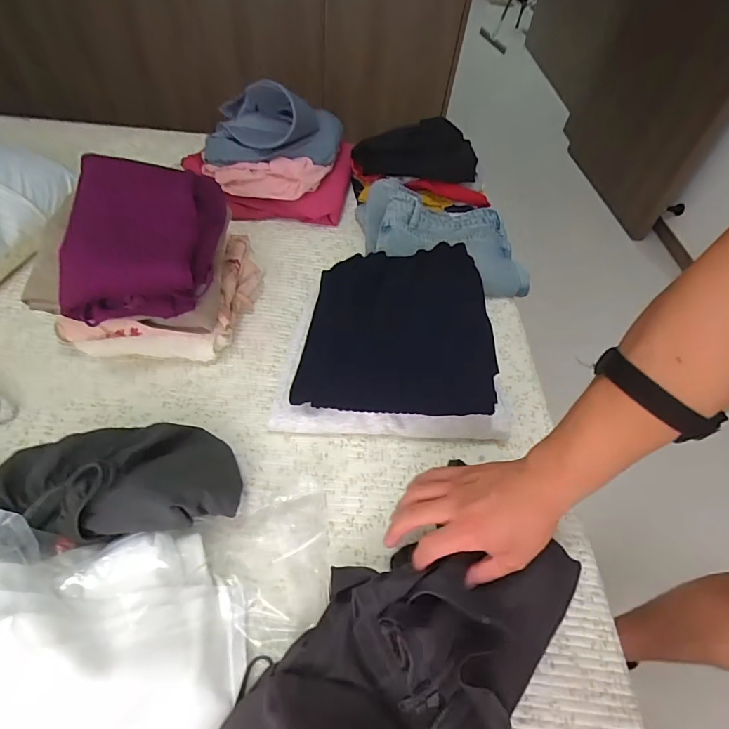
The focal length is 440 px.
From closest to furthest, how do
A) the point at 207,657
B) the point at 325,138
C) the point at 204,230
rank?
the point at 207,657, the point at 204,230, the point at 325,138

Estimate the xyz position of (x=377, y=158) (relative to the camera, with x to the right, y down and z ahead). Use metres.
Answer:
(0.026, -0.420, 0.889)

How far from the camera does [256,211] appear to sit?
0.848 meters

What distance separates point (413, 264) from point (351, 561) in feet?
1.440

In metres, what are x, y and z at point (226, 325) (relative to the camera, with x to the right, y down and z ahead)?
(-0.193, -0.054, 0.608)

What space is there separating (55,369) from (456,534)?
591 mm

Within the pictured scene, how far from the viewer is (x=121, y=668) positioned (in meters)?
0.364

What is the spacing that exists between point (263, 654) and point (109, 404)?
0.371 meters

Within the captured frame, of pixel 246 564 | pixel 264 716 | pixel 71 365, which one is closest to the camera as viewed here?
pixel 264 716

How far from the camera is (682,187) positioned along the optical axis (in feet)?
5.667

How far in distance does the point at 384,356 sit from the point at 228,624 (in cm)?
35.7

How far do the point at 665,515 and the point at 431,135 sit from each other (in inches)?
42.98

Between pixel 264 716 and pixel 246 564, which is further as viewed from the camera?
pixel 246 564

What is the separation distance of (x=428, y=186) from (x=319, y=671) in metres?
0.833

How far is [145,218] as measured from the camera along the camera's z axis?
1.683ft

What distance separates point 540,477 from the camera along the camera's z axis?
0.377 m

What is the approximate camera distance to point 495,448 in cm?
58.1

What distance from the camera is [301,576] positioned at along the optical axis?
0.462 m

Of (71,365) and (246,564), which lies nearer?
(246,564)

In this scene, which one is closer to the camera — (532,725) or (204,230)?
(532,725)

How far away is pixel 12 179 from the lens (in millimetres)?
720

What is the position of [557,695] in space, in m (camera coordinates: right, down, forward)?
(0.187, 0.322, 0.423)

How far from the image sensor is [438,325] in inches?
24.73
